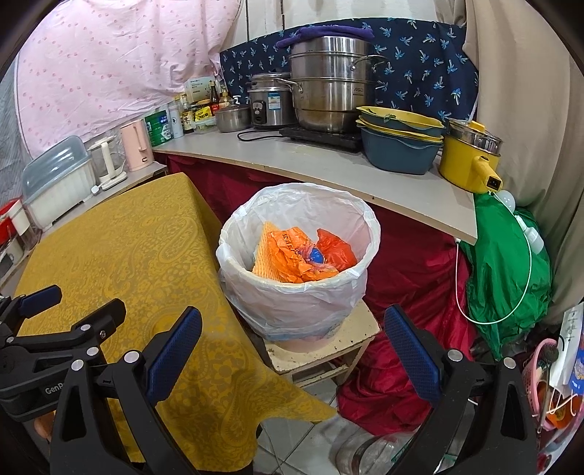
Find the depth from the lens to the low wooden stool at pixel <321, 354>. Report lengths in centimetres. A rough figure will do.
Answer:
44 centimetres
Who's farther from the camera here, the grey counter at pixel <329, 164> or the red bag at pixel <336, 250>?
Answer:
The grey counter
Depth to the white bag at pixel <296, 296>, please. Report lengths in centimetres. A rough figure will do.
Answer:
26 centimetres
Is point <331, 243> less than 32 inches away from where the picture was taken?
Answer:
Yes
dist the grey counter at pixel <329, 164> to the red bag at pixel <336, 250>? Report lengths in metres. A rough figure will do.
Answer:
0.26 metres
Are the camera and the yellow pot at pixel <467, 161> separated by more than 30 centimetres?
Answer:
Yes
